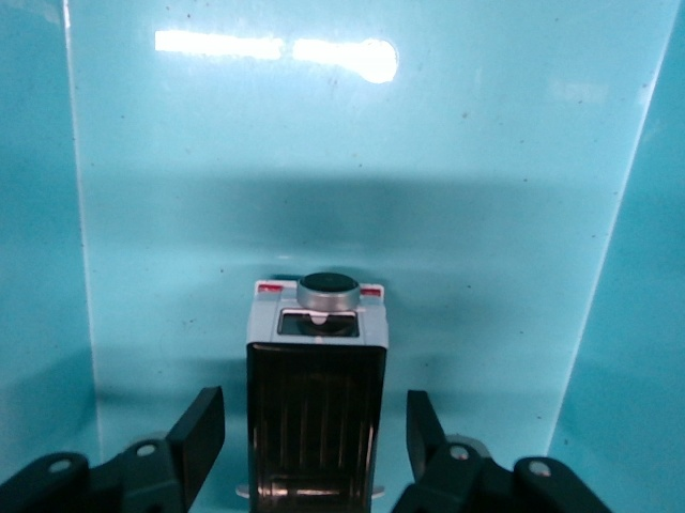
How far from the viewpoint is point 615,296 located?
0.171 meters

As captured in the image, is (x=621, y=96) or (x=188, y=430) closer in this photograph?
(x=188, y=430)

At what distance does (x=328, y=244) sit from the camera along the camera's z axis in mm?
170

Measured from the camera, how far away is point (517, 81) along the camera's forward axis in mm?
155

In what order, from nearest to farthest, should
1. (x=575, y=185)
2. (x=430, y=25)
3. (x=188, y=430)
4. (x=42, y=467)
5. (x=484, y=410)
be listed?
(x=42, y=467) → (x=188, y=430) → (x=430, y=25) → (x=575, y=185) → (x=484, y=410)

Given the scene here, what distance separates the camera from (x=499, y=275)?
178 millimetres

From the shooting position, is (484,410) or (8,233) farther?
(484,410)

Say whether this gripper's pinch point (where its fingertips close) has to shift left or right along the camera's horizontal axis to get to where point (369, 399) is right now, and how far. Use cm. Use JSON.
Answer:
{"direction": "right", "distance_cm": 1.9}

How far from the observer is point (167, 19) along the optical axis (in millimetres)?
143

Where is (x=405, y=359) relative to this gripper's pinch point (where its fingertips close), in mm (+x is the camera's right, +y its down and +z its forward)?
(38, -14, 23)

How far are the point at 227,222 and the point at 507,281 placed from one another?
0.121 meters

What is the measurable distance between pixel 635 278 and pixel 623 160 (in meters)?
0.048

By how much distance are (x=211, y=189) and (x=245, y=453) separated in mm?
126

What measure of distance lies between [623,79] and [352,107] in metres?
0.105

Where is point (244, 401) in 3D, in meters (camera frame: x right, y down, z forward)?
(-0.046, 0.065, 0.189)

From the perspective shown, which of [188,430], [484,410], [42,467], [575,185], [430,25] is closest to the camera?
[42,467]

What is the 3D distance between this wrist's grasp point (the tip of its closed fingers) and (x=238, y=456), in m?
0.064

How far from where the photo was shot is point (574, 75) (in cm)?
15.6

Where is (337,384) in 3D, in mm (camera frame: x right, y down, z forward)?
(-2, 40, 130)

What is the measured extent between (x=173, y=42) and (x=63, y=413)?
148mm

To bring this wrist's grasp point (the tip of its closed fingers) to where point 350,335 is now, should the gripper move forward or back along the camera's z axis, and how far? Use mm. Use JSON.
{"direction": "back", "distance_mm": 30}

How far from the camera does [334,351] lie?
127 millimetres

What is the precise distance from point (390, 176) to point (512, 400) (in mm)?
123

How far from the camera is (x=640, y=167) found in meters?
0.163

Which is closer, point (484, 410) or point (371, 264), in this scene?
point (371, 264)

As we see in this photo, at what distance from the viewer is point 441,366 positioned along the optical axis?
18.9cm

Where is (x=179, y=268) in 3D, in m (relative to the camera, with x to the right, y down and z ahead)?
(-0.068, 0.004, 0.169)
